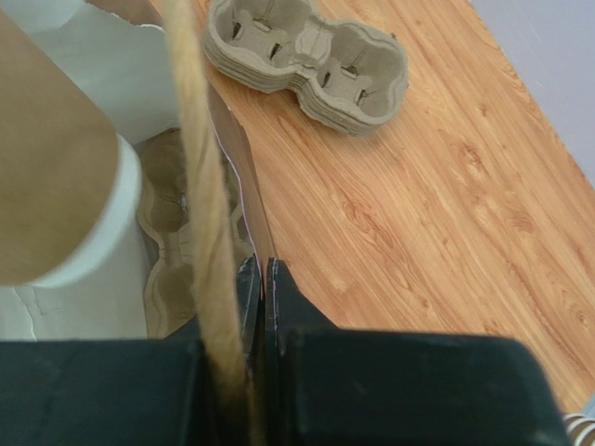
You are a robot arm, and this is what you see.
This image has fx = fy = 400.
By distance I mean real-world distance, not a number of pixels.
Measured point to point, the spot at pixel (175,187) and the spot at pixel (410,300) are 0.32 m apart.
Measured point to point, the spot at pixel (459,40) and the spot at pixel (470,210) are 0.24 m apart.
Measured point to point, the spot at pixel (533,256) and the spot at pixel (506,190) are 0.10 m apart.
